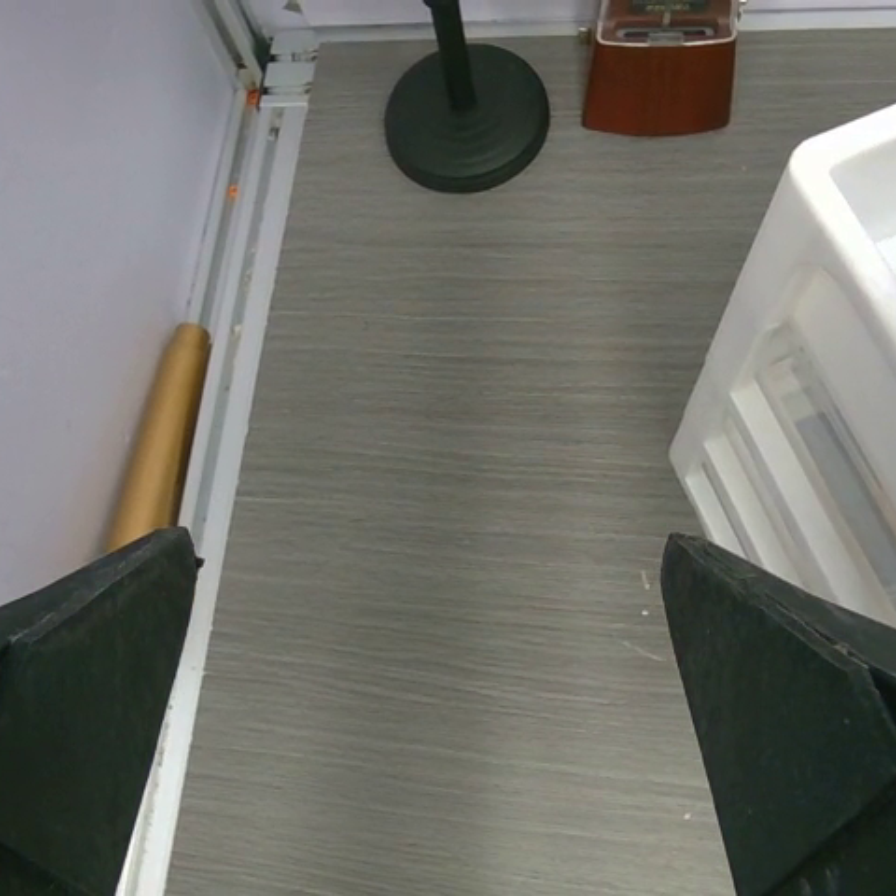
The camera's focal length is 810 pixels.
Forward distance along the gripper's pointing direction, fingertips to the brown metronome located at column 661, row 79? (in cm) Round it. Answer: 40cm
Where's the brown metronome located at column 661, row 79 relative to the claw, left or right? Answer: right
